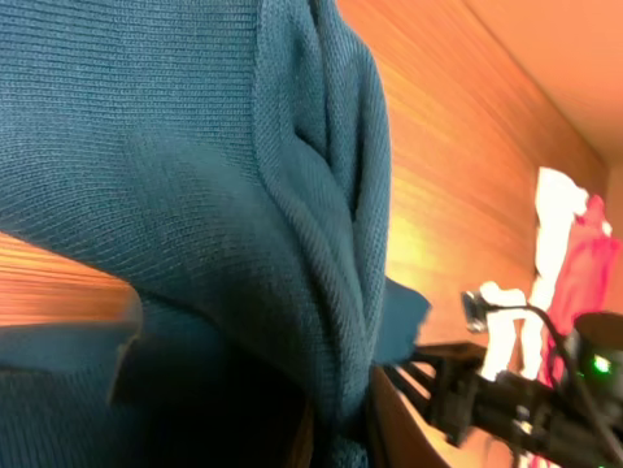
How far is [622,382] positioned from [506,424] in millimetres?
98

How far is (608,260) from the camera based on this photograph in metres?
0.828

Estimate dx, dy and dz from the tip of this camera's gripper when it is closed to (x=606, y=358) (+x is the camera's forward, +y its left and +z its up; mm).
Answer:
(162, -185, -47)

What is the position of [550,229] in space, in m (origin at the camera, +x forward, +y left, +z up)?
(0.677, -0.403, 0.008)

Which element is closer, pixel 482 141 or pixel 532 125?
pixel 482 141

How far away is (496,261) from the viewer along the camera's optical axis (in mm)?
570

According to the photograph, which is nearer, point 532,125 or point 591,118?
point 532,125

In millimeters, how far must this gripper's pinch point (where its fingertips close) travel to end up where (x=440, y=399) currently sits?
289

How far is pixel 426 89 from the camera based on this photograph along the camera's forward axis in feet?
1.474

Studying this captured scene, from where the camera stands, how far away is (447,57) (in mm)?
471

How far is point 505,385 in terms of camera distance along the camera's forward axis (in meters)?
0.330

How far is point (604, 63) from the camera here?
543 mm

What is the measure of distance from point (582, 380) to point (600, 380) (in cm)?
1.3

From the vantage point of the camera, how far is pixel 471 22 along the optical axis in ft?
1.644

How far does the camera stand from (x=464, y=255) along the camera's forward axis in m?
0.514

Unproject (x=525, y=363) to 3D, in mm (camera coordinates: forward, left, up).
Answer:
(633, -335, -203)

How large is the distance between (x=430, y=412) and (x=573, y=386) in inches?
4.60

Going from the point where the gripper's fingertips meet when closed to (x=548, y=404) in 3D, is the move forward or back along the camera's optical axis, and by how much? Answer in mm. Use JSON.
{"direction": "forward", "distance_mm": 214}

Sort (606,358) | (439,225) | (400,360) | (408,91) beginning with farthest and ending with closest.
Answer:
(439,225)
(408,91)
(400,360)
(606,358)

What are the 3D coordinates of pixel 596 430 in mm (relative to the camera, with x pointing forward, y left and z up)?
(274, -197, -136)

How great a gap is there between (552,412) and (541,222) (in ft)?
1.425

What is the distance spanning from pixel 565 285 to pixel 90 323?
0.753 metres

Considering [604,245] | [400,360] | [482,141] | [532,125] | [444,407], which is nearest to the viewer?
[444,407]

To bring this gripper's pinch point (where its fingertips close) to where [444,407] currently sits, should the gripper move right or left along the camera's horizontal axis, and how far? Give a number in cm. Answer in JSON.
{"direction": "right", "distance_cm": 10.4}

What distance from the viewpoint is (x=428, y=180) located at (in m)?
0.460

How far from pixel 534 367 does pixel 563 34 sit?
48.7cm
